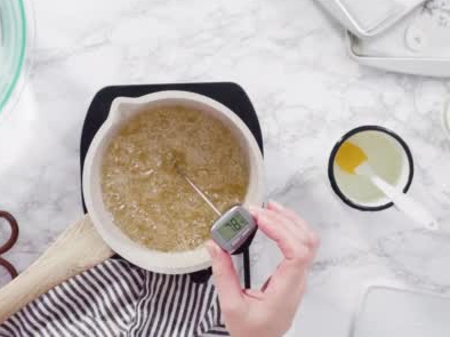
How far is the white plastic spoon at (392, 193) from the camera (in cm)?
89.0
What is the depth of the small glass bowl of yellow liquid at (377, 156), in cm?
91.3
